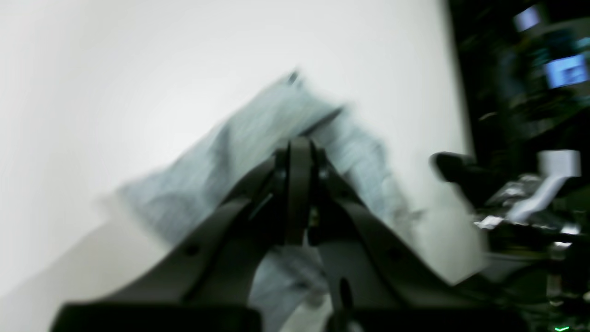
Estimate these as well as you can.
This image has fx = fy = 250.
Given the T-shirt near (x=222, y=161) and the spot at pixel (x=317, y=97), return the one farther from the camera. If something is missing from the image, reply can't see it.
The spot at pixel (x=317, y=97) is the more distant one.
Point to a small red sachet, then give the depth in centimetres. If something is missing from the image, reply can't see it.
can't see it
